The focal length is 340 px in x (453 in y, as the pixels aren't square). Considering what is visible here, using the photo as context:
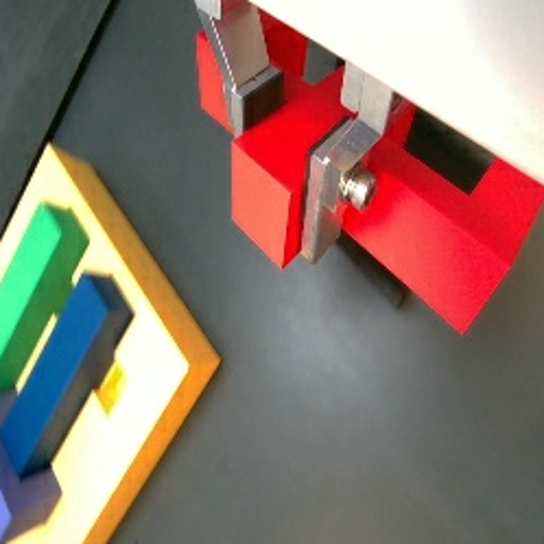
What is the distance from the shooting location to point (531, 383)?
22.8 centimetres

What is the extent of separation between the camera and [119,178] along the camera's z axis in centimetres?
36.7

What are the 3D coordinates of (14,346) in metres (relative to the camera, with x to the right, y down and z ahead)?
(-0.231, 0.050, 0.298)

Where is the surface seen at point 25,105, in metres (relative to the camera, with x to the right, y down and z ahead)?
(-0.286, -0.144, 0.388)

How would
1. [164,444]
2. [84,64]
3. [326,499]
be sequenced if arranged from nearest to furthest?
1. [326,499]
2. [164,444]
3. [84,64]

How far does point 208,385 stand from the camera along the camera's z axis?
0.310m

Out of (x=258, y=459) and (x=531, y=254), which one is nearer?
(x=531, y=254)

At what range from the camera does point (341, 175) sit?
117 mm

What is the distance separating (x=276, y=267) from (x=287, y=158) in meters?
0.162

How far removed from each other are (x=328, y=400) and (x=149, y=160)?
0.826 feet

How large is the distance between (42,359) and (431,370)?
304 millimetres

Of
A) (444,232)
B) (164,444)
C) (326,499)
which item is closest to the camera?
(444,232)

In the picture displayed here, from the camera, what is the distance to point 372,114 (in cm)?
11.1

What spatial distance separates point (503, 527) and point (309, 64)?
29.9cm

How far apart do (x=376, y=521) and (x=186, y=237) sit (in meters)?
0.243

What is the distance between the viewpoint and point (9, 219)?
42.5cm

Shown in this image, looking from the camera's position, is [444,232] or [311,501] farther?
[311,501]

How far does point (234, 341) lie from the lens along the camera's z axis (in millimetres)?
304

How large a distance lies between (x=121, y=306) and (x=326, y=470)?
19.0 cm

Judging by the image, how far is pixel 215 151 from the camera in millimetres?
327

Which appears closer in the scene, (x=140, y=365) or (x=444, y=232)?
(x=444, y=232)

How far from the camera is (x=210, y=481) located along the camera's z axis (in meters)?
0.301

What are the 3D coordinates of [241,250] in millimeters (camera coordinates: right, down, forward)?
(-28, -15, 310)
